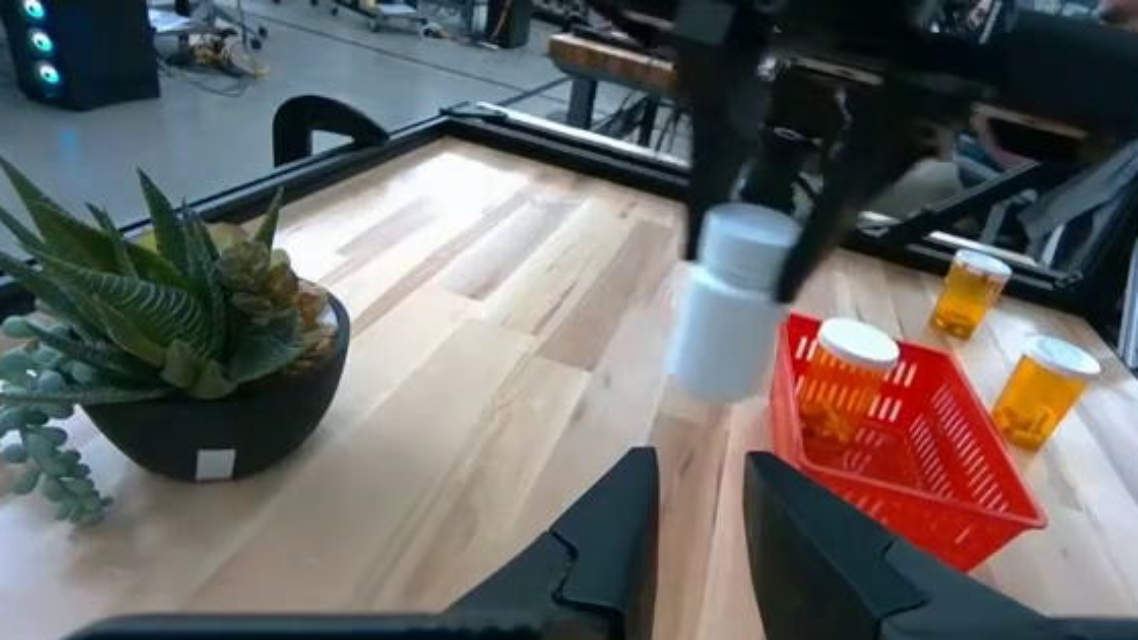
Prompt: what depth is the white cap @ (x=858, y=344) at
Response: 14.0 in or so.

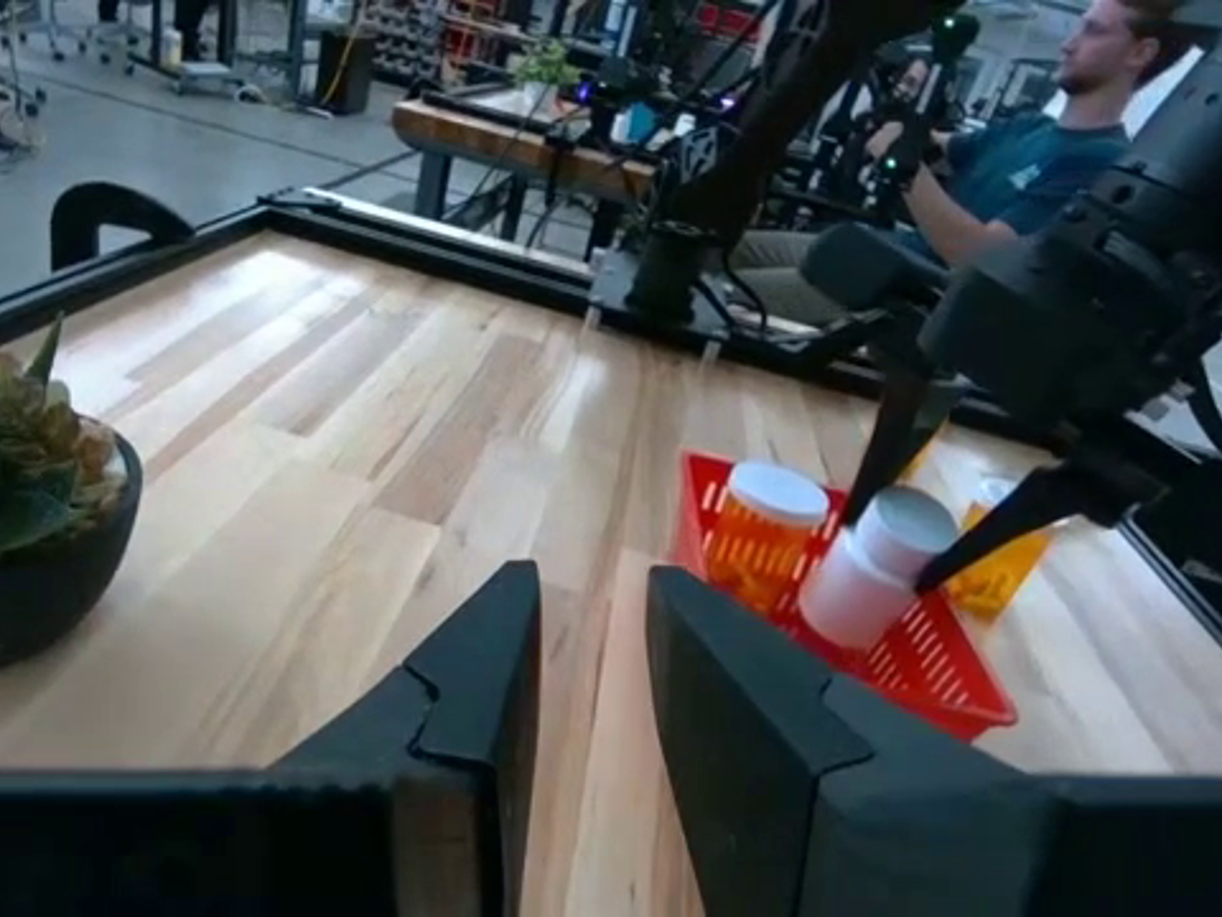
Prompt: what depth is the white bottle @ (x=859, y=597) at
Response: 13.2 in or so.

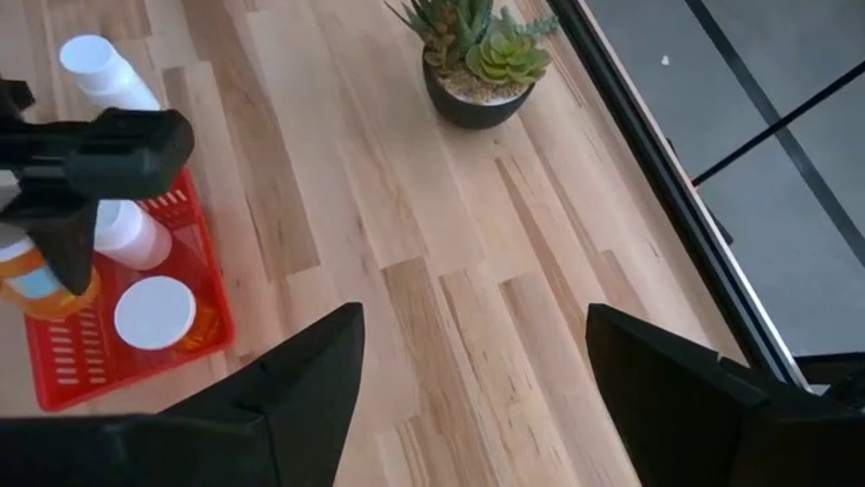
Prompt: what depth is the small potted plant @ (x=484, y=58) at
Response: 14.1 in or so.

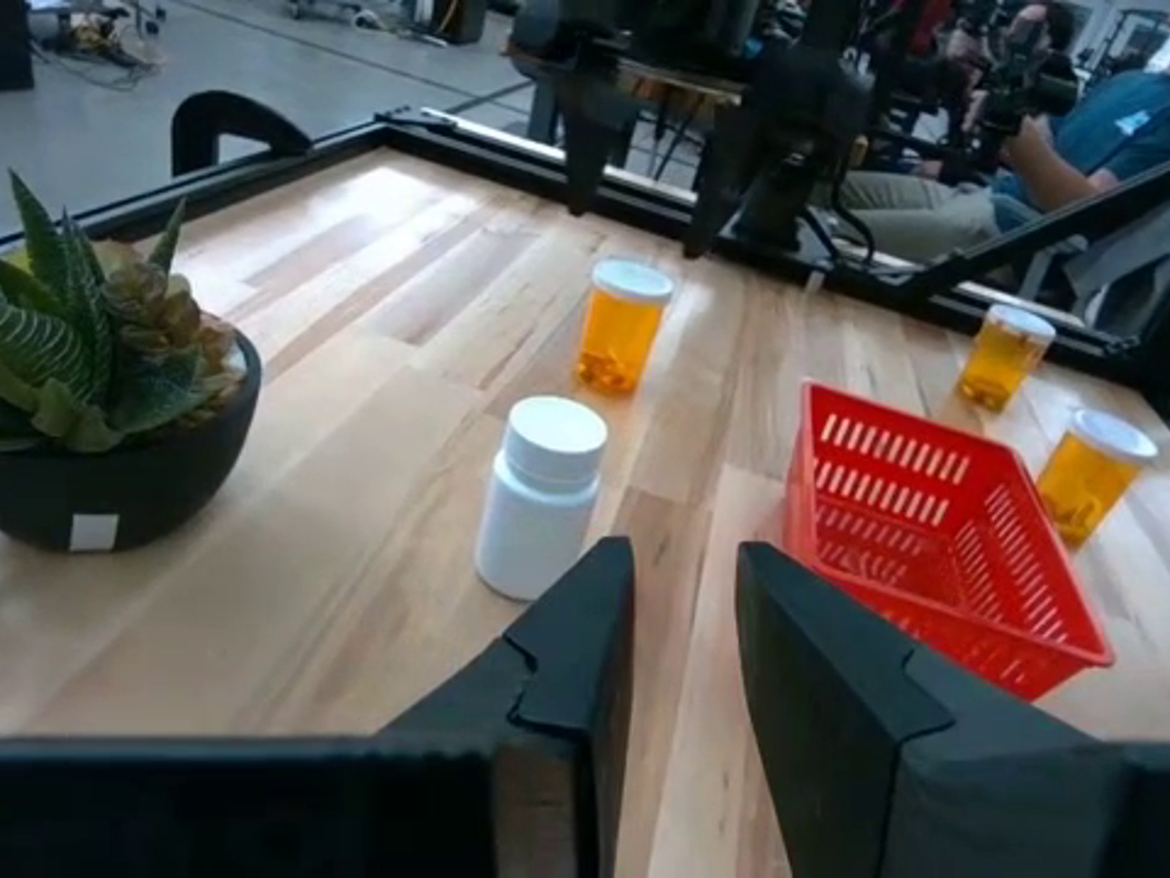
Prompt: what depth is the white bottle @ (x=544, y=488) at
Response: 10.7 in or so.

